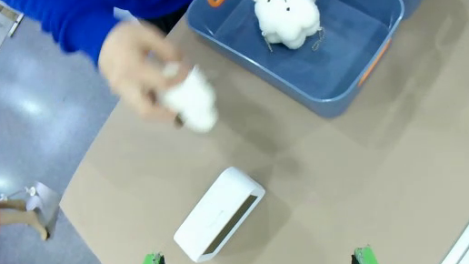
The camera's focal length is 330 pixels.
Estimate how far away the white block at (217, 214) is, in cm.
44.9
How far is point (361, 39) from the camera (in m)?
0.463
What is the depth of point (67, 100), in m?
1.856
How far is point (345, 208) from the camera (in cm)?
45.0
